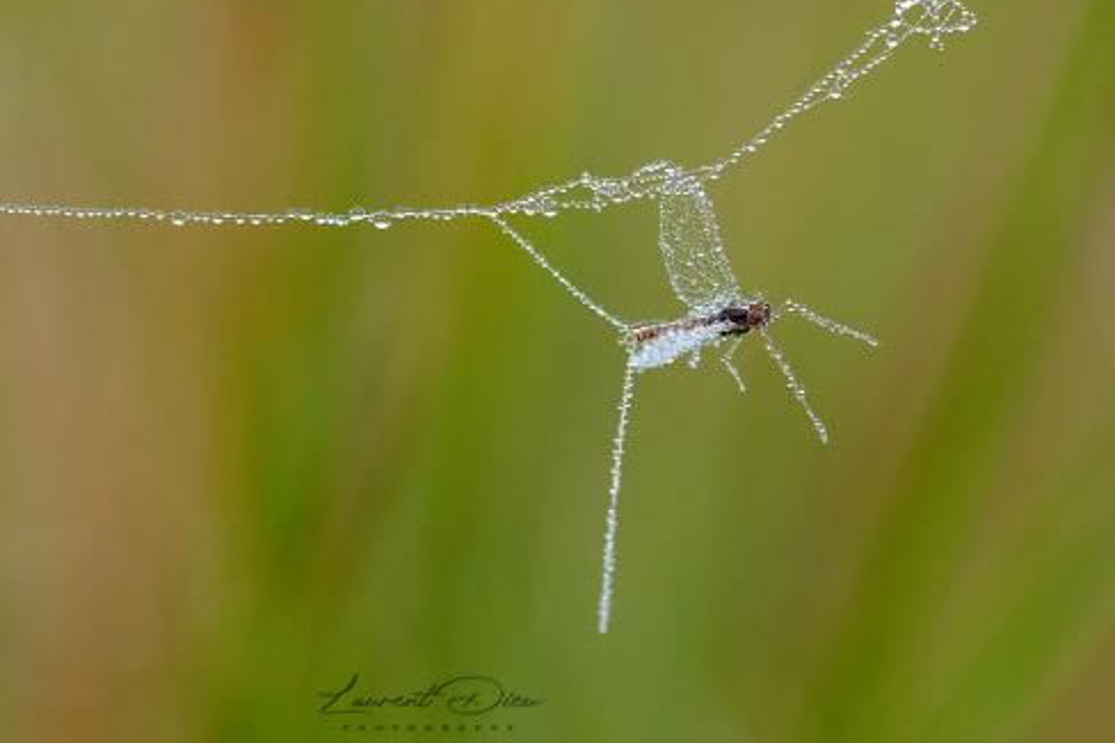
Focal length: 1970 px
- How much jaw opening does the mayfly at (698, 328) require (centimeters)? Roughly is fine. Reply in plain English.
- Probably around 1 centimeter.
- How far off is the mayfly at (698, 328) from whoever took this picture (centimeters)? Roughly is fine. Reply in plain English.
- The mayfly at (698, 328) sits about 8 centimeters away.
